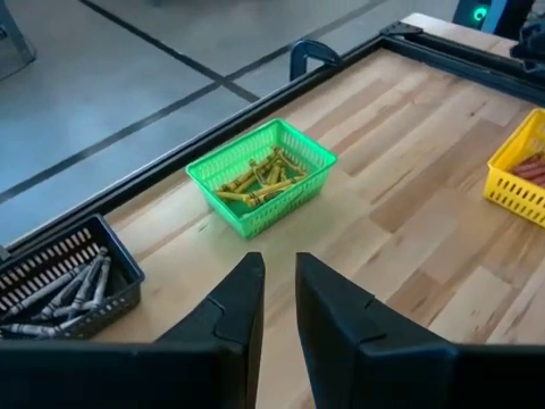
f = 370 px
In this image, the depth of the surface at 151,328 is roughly 37cm.
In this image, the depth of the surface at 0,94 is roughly 228cm.
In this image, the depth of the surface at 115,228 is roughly 45cm.
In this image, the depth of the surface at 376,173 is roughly 51cm.
